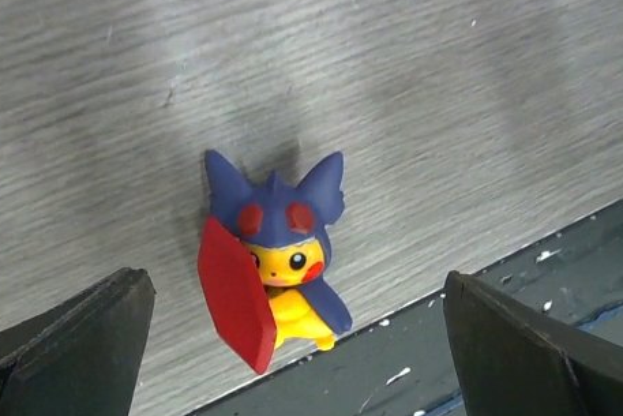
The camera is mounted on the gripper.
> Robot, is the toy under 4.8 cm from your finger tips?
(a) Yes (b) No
(a) Yes
